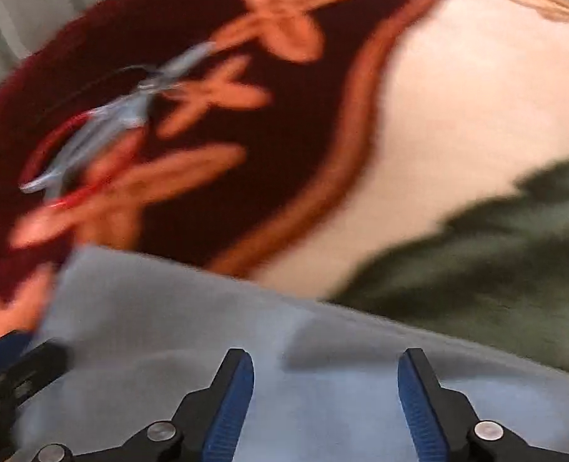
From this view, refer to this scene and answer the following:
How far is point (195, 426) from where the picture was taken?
0.077 meters

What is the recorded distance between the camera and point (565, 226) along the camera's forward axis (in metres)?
0.171

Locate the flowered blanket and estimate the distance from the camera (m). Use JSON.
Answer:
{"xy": [481, 139], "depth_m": 0.215}

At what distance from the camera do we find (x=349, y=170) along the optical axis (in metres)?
0.225

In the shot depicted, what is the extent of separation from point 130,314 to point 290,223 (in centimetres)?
9.5

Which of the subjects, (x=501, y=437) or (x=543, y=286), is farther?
(x=543, y=286)

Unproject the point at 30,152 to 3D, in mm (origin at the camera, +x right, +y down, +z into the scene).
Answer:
(-229, -74, 286)

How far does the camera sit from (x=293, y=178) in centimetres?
22.8

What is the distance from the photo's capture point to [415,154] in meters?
0.221

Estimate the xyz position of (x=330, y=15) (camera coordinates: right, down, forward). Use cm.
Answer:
(3.7, -20.1, 31.6)

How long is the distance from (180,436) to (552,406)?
12.8cm

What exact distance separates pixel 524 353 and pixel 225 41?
35.8 centimetres

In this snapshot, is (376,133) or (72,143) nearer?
(376,133)

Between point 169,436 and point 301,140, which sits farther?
point 301,140

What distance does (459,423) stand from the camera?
7.2 centimetres

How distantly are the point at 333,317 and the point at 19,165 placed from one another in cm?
30.1

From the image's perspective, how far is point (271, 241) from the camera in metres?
0.197

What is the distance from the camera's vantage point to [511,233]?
0.175 meters
